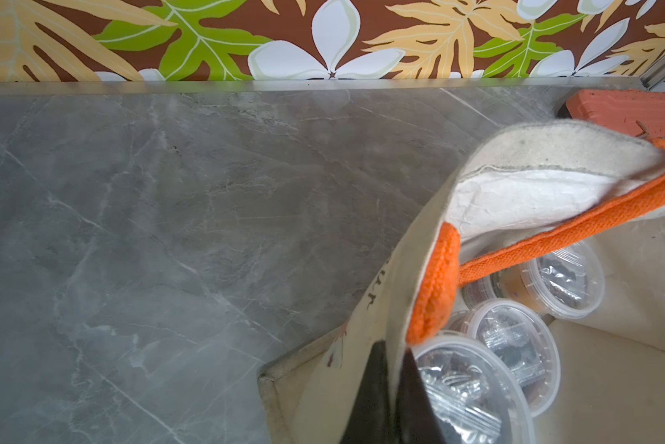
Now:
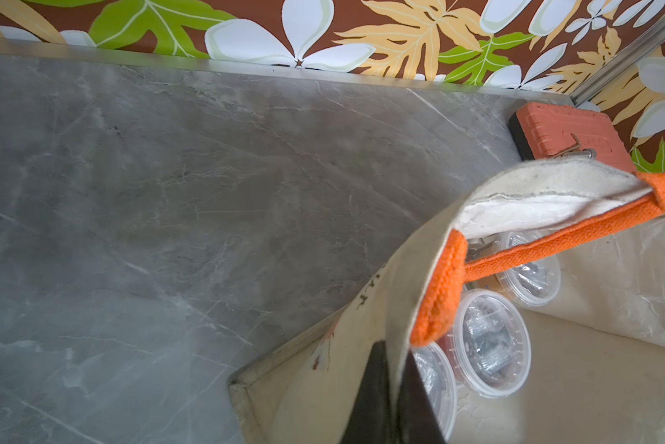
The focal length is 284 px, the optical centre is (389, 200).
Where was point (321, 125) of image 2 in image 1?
[351, 132]
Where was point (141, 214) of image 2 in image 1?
[192, 221]
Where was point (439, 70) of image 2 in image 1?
[476, 66]
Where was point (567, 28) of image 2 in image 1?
[628, 1]
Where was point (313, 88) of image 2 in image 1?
[344, 98]
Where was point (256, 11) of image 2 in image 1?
[289, 32]
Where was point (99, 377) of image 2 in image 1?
[156, 360]
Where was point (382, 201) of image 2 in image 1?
[411, 204]
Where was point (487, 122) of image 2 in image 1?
[532, 116]
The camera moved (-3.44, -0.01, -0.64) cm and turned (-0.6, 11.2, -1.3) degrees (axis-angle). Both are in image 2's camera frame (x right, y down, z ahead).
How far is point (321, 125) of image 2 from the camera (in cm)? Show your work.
In image 1: (351, 132)
Lens distortion: small
With the camera's turn undone = (351, 132) rotated by (0.6, -11.2, 1.3) degrees = (294, 124)
Shift in x = 294 - 321 = -27 px
Pixels from centre = 294 - 389 = -95 px
Depth = (focal length * move right - pixels from centre * move ahead) / shift = (284 * (-3.44) - (-95) * (-0.64)) / (-27) = (-976.96 - 60.8) / (-27) = -1037.76 / (-27) = 38.4 cm
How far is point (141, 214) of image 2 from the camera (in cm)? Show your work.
In image 1: (192, 221)
Lens distortion: small
With the camera's turn undone = (192, 221) rotated by (0.6, -11.2, 1.3) degrees = (95, 216)
Shift in x = 95 - 141 = -46 px
Pixels from centre = 95 - 389 = -294 px
Depth = (focal length * move right - pixels from centre * move ahead) / shift = (284 * (-3.44) - (-294) * (-0.64)) / (-46) = (-976.96 - 188.16) / (-46) = -1165.12 / (-46) = 25.3 cm
